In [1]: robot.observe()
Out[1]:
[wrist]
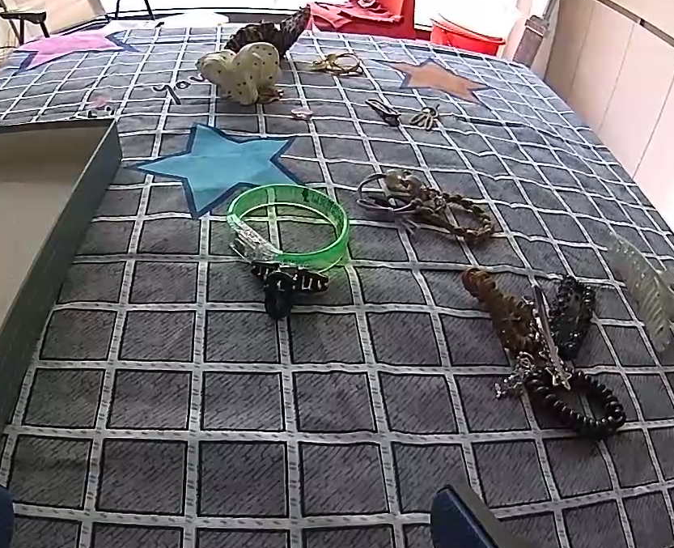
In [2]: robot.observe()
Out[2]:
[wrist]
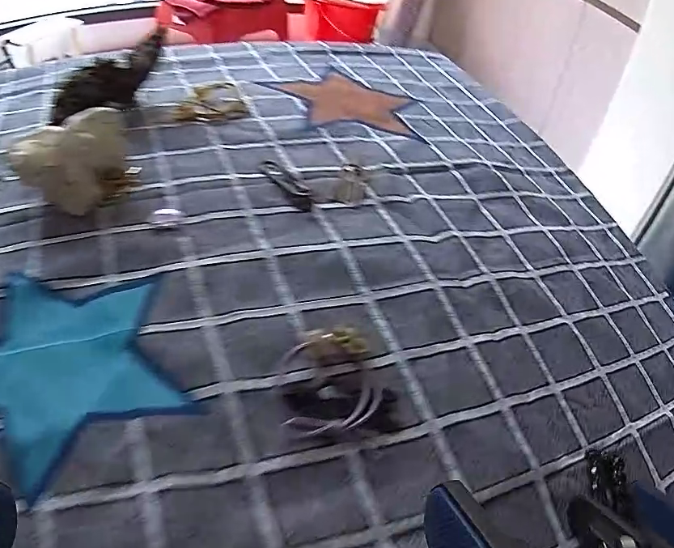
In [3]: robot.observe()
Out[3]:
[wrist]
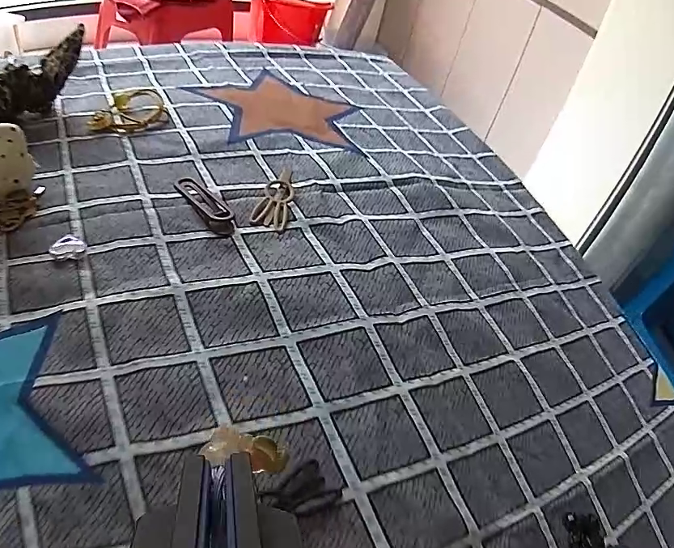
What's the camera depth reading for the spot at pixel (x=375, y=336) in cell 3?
25.1 cm

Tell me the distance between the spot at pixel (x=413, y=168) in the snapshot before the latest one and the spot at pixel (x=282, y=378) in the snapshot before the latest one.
21.5 cm

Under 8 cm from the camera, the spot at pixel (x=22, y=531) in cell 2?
Nope

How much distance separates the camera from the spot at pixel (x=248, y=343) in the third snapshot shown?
22.6 cm

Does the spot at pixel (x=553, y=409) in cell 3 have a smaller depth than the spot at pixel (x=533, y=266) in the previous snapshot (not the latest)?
Yep

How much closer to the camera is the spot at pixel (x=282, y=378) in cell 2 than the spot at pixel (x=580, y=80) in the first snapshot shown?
164.7 cm

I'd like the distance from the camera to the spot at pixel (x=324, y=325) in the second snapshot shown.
24.7 cm

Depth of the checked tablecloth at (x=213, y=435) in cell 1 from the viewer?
20.4 cm

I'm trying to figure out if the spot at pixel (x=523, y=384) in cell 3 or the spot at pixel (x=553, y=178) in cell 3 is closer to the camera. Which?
The spot at pixel (x=523, y=384) in cell 3

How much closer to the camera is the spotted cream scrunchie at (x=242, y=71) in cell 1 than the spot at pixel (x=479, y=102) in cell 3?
124.1 cm

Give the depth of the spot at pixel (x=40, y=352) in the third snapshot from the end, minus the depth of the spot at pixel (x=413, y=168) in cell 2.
-15.4 cm

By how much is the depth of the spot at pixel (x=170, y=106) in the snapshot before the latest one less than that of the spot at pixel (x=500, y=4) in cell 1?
150.7 cm

